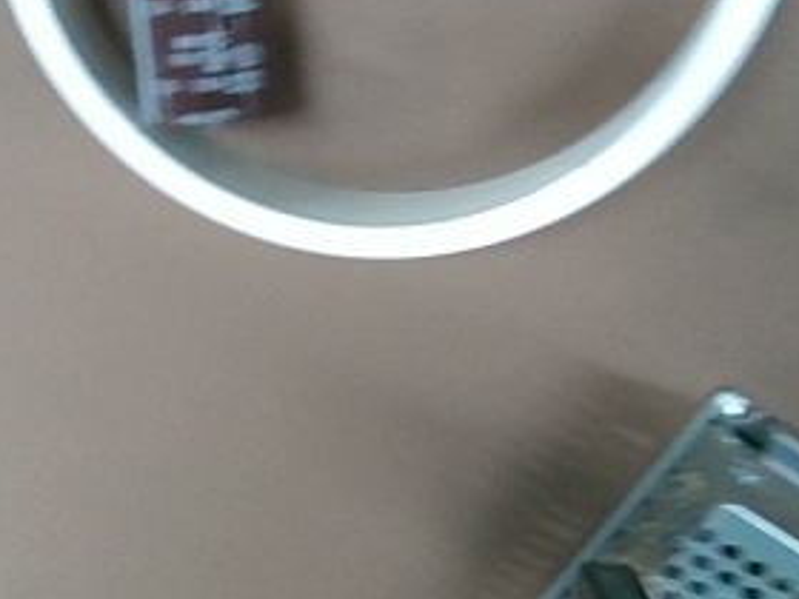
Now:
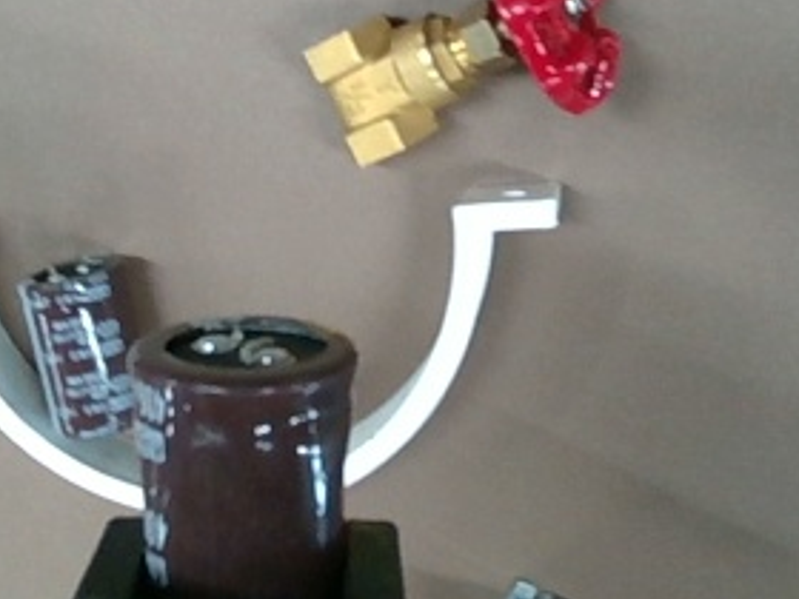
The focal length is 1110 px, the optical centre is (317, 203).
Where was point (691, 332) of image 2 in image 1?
out of view
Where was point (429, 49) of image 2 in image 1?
out of view
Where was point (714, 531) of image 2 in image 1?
out of view
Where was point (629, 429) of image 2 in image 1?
out of view
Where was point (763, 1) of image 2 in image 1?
out of view
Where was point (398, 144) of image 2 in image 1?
out of view
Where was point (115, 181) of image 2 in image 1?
out of view
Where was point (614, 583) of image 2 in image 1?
out of view
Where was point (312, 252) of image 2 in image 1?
out of view
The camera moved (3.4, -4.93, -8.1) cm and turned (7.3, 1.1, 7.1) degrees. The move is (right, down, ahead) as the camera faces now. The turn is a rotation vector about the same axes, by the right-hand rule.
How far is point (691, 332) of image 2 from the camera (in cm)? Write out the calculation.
Same point in image 1: out of view, so can't triangulate
Estimated depth ≈ 30.0 cm
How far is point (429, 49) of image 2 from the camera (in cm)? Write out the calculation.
Same point in image 1: out of view, so can't triangulate
Estimated depth ≈ 27.0 cm
